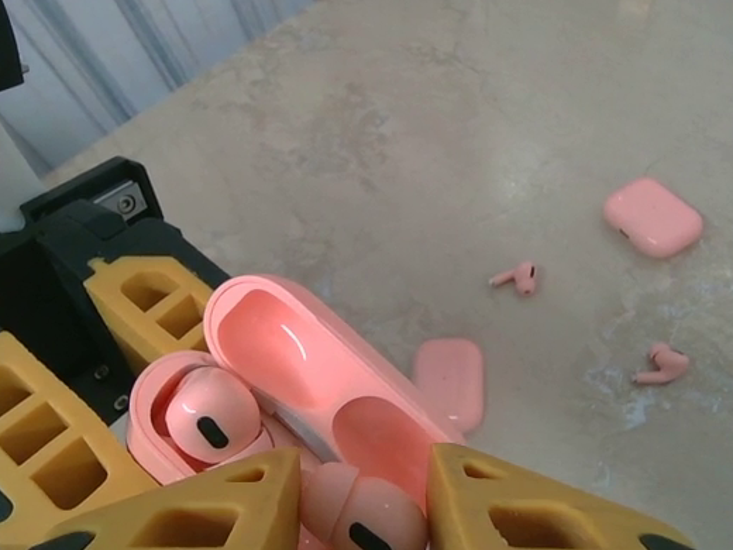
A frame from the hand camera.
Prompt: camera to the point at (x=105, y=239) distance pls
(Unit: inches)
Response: Roughly 5.5 inches.

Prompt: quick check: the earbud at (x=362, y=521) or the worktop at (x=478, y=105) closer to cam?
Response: The earbud is the nearer one.

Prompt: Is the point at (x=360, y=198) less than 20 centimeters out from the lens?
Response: No

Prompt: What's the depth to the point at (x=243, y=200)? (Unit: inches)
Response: It's about 19.4 inches away.

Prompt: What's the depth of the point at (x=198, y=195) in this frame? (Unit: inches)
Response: Its depth is about 20.0 inches.

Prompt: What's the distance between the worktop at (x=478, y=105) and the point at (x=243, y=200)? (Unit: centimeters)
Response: I get 22.6 centimeters.

